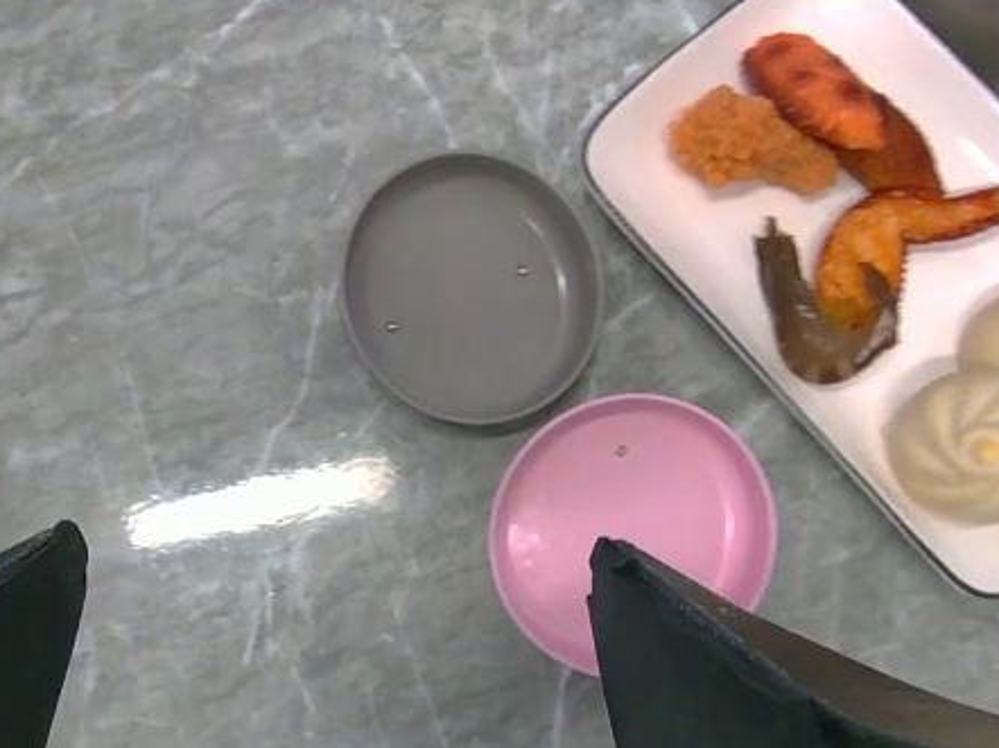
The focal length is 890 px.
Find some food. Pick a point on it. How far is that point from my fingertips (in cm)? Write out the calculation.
Where the fingertips would meet: pixel (334, 554), depth ≈ 14.9 cm
Food: pixel (984, 444), depth ≈ 32.0 cm
Ahead = object depth − fingertip depth = 32.0 − 14.9 = 17.1 cm
Right of the fingertips ≈ 23.1 cm
Down from the fingertips ≈ -1.9 cm
Distance = √(ahead² + right² + down²) = √(17.1² + 23.1² + (-1.9)²) = 28.8 cm
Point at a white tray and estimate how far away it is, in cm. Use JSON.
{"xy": [692, 233], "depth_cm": 37.1}
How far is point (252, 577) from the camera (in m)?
0.38
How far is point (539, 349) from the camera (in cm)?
37.7
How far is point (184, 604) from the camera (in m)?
0.38
